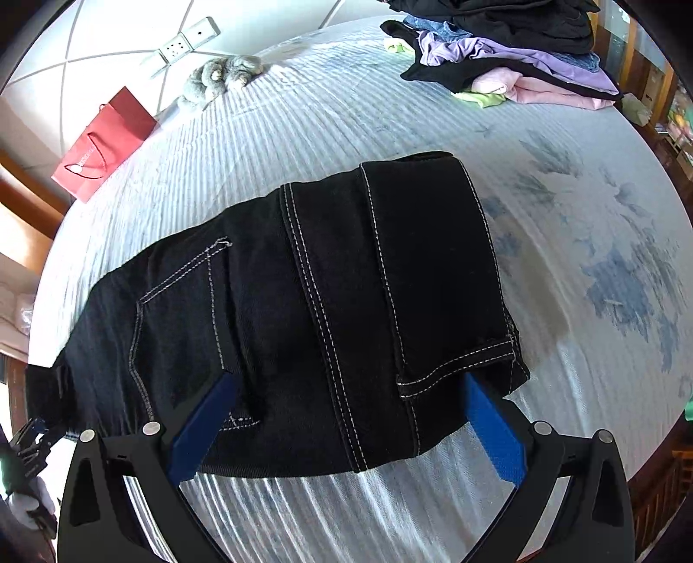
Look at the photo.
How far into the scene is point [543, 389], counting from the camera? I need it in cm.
around 10.6cm
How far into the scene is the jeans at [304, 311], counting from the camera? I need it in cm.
around 10.6cm
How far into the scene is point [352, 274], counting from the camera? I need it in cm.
around 10.3cm
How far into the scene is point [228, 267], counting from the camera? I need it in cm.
around 12.4cm
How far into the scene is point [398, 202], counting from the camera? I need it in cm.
around 10.8cm
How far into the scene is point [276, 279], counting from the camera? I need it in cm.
around 11.3cm
